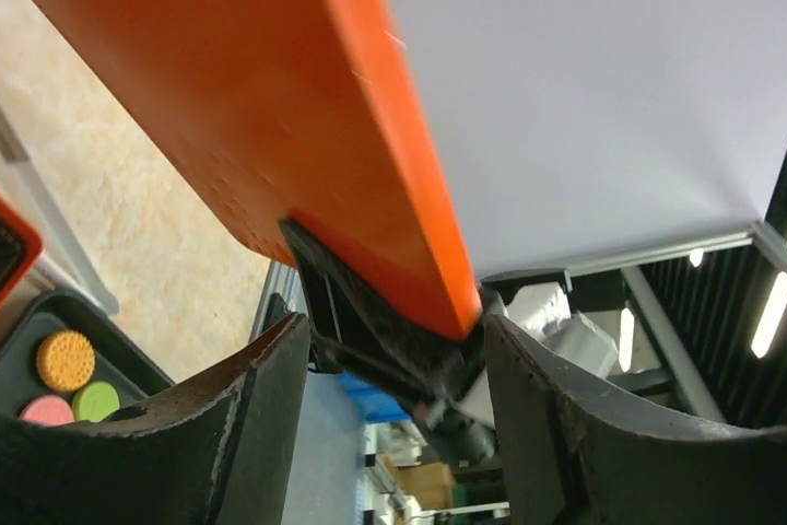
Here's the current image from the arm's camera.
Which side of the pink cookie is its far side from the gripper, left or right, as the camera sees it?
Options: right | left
left
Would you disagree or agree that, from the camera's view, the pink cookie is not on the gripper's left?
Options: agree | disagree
disagree
